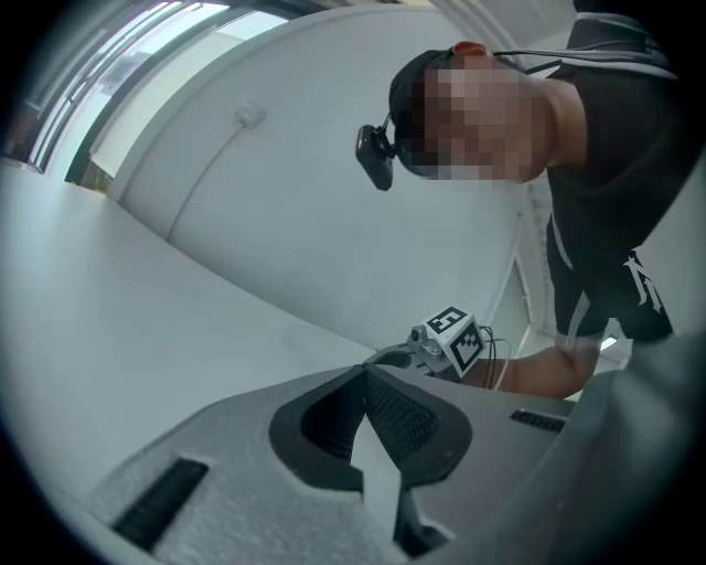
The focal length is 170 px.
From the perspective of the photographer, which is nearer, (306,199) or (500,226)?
(306,199)

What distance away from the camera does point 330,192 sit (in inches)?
22.45

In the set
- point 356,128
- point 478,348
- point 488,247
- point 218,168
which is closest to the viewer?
point 478,348

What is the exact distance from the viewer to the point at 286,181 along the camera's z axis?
504mm

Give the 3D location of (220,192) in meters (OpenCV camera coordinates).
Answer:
(-0.449, -0.300, 0.425)

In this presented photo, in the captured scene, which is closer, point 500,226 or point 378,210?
point 378,210

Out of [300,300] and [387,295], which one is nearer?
[300,300]

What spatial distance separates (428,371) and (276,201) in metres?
0.62

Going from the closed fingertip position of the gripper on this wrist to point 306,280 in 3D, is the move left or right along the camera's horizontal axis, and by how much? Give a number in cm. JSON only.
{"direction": "left", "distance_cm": 18.8}

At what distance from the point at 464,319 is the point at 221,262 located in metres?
0.68

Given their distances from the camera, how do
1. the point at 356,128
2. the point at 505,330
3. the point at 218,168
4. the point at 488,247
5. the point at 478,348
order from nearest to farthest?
1. the point at 478,348
2. the point at 218,168
3. the point at 356,128
4. the point at 488,247
5. the point at 505,330

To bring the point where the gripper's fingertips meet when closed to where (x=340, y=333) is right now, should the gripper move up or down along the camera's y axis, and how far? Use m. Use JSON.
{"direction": "down", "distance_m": 0.168}

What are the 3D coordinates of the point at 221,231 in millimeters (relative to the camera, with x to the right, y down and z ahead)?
(-446, -171, 455)

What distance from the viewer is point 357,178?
0.60 m

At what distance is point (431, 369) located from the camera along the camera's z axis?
0.646 feet

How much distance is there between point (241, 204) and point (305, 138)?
336 millimetres

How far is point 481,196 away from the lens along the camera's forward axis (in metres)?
0.94

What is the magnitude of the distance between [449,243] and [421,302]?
1.247 ft

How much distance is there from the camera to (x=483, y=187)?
93.0 centimetres

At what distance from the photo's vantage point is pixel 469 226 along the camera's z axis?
0.92m

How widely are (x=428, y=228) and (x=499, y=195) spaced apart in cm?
99.9

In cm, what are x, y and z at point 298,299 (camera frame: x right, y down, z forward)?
(-21.1, 6.4, 59.9)

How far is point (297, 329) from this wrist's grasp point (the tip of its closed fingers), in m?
0.37

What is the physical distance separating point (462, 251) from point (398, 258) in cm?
52.4

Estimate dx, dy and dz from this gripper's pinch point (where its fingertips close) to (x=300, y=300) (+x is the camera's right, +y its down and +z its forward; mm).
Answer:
(-211, 15, 493)

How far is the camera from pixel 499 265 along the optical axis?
48.93 inches

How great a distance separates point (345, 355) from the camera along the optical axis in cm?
47.1
